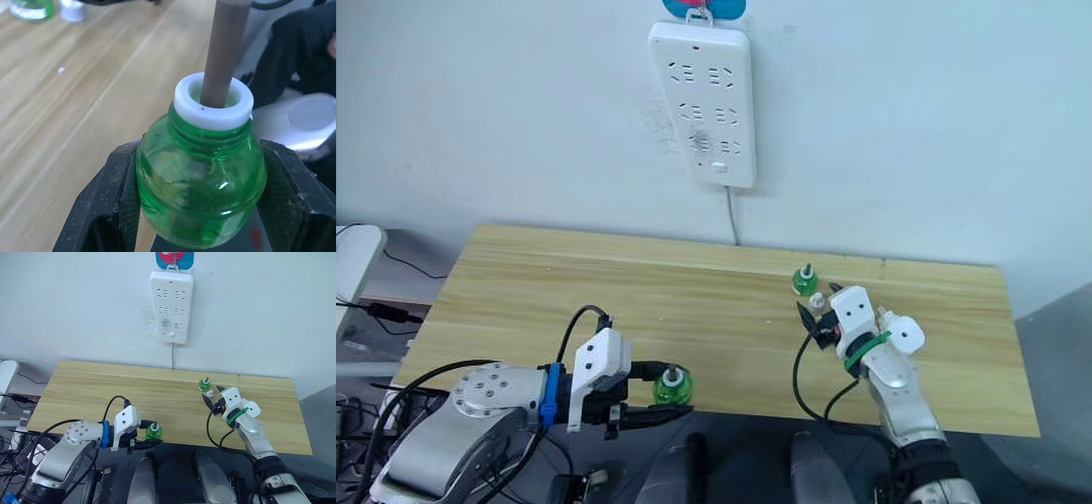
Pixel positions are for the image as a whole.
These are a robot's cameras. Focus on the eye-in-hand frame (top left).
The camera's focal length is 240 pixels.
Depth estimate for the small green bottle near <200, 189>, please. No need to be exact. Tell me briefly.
Close to 67 millimeters.
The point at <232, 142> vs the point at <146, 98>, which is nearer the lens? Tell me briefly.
The point at <232, 142>, by the look of it.
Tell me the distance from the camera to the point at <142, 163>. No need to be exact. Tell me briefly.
Roughly 74 millimeters.
